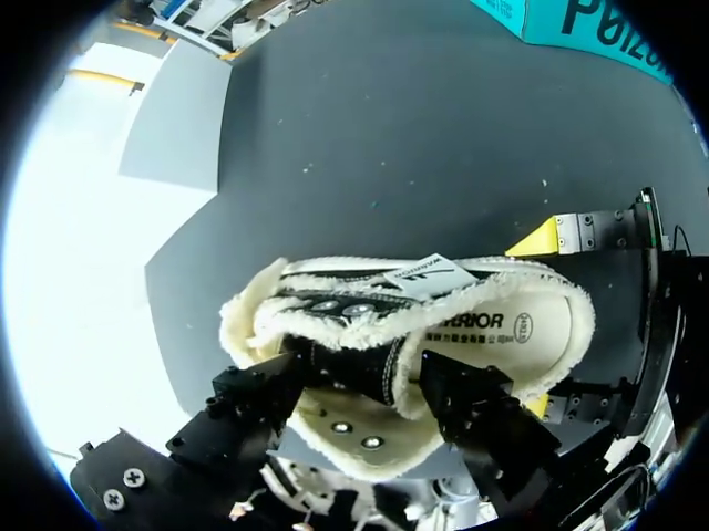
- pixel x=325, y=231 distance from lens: 19 centimetres
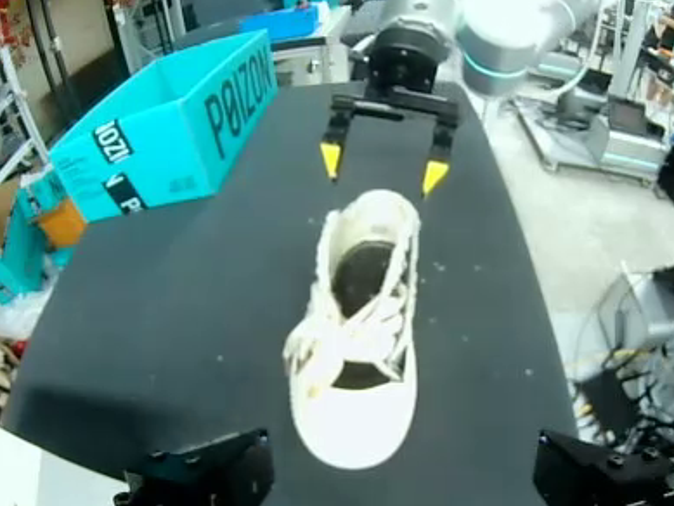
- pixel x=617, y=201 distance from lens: 152 centimetres
